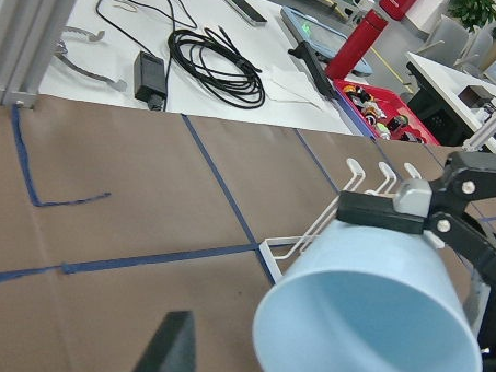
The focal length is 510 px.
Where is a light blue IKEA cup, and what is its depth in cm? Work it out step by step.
Pixel: (362, 318)
Edges: (257, 309), (461, 309)
Apparent span = 461 - 257 = 204 px
Physical span ≈ 8.2 cm
Depth = focal length * physical span / apparent span = 510 * 8.2 / 204 = 20.5 cm
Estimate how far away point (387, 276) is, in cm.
18.7
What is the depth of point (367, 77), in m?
1.58
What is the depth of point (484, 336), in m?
0.23
